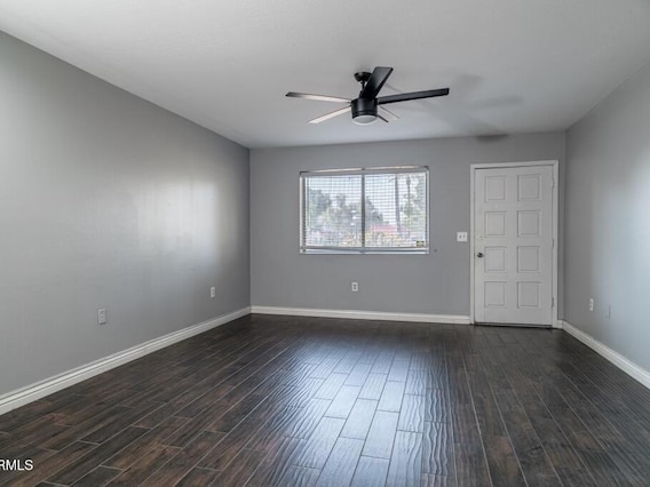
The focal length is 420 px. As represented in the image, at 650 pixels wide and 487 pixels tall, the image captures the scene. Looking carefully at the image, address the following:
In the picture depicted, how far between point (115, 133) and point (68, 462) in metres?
2.70

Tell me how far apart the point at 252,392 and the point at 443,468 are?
4.88 feet

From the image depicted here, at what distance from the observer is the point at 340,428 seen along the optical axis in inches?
100

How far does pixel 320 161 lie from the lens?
240 inches

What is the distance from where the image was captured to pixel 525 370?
3.66 m

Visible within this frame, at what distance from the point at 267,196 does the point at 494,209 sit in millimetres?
3159

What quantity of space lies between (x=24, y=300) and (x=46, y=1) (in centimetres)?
190

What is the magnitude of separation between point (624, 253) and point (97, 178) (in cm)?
455

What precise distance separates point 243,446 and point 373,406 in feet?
3.17

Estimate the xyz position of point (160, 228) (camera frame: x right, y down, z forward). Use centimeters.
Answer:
(-169, -16, 432)

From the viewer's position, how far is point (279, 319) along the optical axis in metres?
5.82

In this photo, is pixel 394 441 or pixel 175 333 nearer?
pixel 394 441

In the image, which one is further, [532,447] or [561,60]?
[561,60]

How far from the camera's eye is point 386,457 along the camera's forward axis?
2.21 meters

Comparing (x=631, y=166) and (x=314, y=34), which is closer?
(x=314, y=34)

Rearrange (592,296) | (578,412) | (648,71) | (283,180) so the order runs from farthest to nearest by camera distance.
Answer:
(283,180)
(592,296)
(648,71)
(578,412)

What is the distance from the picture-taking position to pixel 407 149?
5.79m

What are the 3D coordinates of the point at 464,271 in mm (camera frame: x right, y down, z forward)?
(1828, 369, 5637)

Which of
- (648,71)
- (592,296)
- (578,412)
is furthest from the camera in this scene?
(592,296)

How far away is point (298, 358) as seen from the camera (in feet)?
13.1

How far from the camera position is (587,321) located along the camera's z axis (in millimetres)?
4590

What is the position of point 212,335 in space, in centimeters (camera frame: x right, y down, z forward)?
(-130, 106, 486)

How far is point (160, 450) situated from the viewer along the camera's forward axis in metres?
2.24
